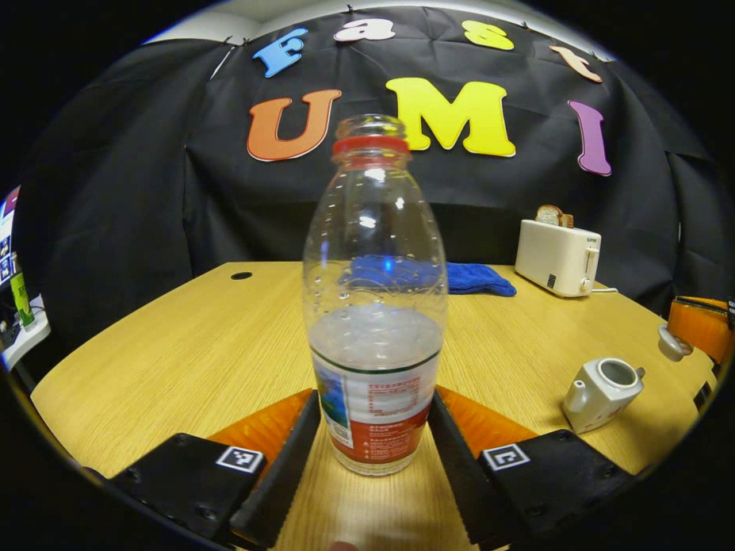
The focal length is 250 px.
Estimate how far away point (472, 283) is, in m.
0.442
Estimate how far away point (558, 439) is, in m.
0.062
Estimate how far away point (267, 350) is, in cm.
26.6
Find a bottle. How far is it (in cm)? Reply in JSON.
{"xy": [376, 284], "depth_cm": 8.3}
